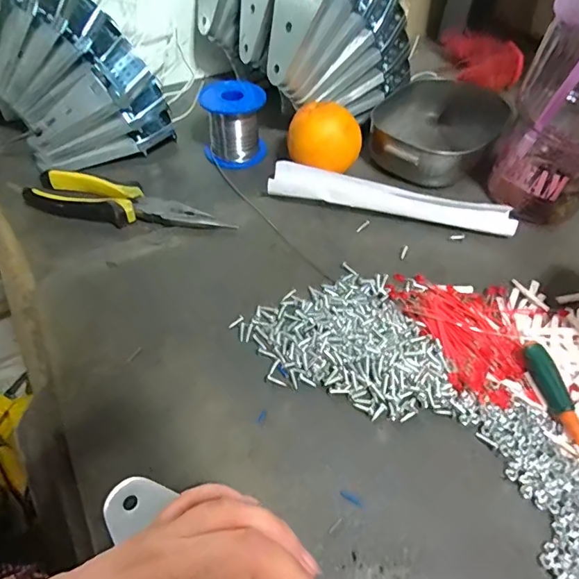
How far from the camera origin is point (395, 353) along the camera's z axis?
1.046 feet

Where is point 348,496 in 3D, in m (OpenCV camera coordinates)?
(0.035, 0.121, 0.266)

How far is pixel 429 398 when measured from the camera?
0.30 meters

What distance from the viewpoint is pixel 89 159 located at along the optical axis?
456mm

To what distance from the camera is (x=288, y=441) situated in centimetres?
28.6

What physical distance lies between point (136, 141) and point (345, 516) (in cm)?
39.2

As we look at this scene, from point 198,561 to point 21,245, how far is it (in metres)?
0.32

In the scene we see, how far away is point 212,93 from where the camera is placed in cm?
45.8

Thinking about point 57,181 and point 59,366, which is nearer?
point 59,366

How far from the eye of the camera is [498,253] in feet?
1.32

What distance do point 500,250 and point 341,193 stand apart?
0.15 m

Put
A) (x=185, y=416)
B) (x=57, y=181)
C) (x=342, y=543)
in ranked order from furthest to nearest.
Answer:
(x=57, y=181)
(x=185, y=416)
(x=342, y=543)

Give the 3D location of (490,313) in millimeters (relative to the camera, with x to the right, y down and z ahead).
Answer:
(155, 18, 352)

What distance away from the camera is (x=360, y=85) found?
483mm

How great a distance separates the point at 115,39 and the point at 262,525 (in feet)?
1.58

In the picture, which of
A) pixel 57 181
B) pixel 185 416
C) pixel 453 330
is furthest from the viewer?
pixel 57 181

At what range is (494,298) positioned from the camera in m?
0.36

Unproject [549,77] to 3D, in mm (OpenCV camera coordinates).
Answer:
(220, -180, 387)

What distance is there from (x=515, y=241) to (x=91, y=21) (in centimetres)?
45.9

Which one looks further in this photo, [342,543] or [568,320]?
[568,320]

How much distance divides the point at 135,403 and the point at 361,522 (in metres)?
0.15

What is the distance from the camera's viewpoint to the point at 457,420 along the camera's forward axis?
29.8 centimetres

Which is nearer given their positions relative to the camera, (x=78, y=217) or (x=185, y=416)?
(x=185, y=416)
